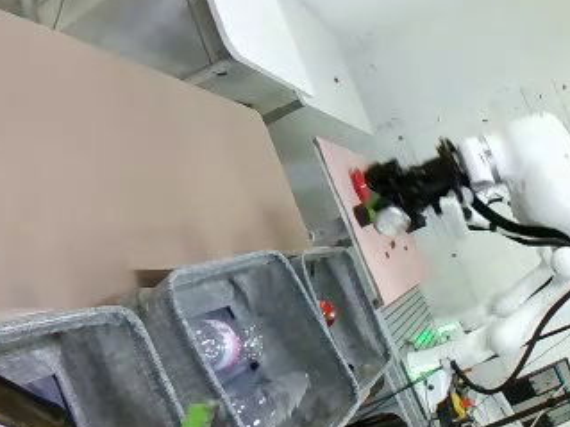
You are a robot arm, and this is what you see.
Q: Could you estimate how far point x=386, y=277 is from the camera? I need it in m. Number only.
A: 2.351
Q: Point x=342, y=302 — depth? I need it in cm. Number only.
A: 113.9
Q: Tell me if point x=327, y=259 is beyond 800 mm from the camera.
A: yes
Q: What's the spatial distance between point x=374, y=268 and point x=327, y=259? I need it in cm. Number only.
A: 109.4
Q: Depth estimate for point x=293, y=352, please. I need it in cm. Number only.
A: 82.9
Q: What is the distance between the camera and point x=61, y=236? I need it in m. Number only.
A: 0.577
